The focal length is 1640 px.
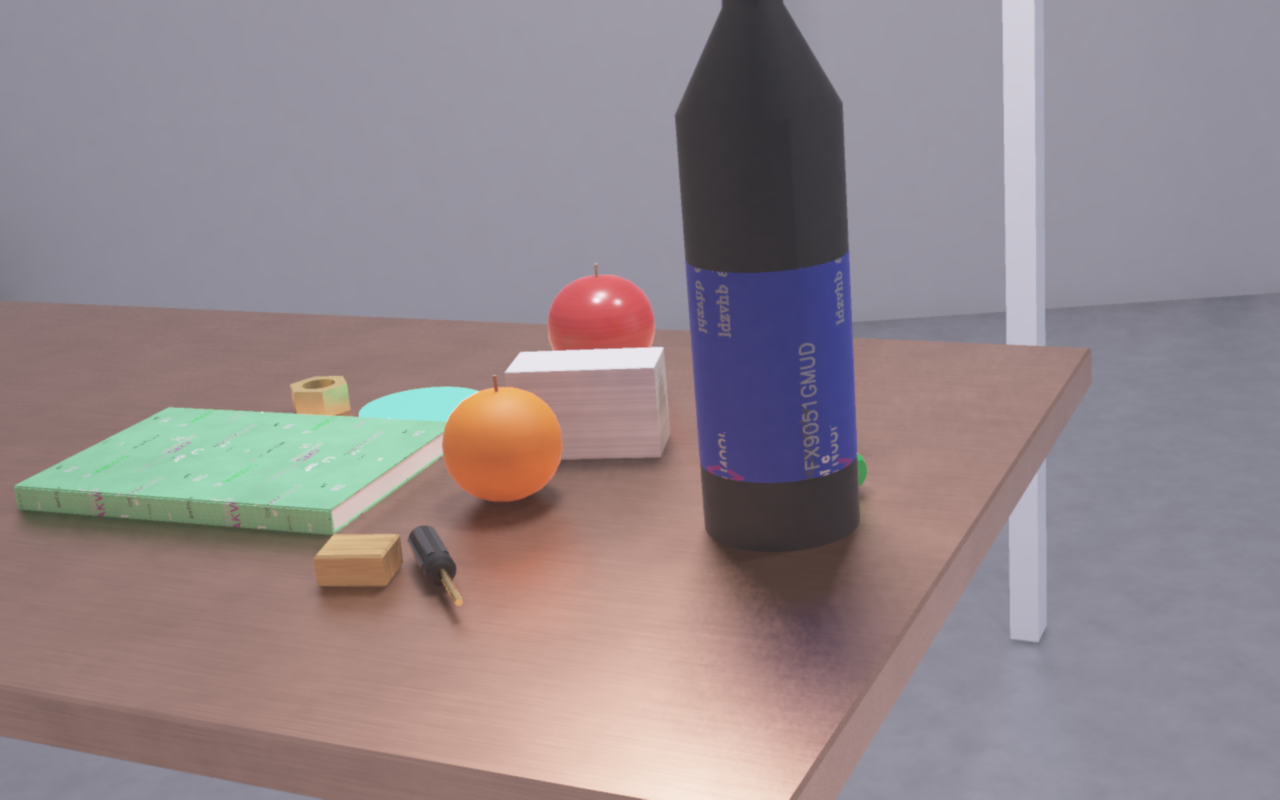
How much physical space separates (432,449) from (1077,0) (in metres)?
3.14

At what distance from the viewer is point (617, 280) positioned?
3.963 feet

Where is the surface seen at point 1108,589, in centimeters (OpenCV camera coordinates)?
(71.5, 28.9, 249.5)

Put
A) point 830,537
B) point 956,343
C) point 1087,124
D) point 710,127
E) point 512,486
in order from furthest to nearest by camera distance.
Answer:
1. point 1087,124
2. point 956,343
3. point 512,486
4. point 830,537
5. point 710,127

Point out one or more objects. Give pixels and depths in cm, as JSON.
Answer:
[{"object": "screwdriver", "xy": [434, 559], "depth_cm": 87.0}, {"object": "block", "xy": [600, 399], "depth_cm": 103.8}]

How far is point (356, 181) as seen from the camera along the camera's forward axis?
157.63 inches

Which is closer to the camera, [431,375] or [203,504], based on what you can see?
[203,504]

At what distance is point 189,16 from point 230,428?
302.9cm

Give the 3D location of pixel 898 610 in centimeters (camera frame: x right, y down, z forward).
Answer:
(12.7, 10.3, 80.3)

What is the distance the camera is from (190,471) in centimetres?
104.3

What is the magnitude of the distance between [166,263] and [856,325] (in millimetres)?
1724

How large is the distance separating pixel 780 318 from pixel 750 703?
0.21 meters

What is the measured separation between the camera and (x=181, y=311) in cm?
154.3

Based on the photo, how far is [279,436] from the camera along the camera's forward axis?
3.602ft

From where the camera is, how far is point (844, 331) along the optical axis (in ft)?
2.85

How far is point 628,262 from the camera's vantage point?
4.04 meters

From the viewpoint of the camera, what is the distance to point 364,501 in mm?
995

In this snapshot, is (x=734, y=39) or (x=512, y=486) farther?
(x=512, y=486)
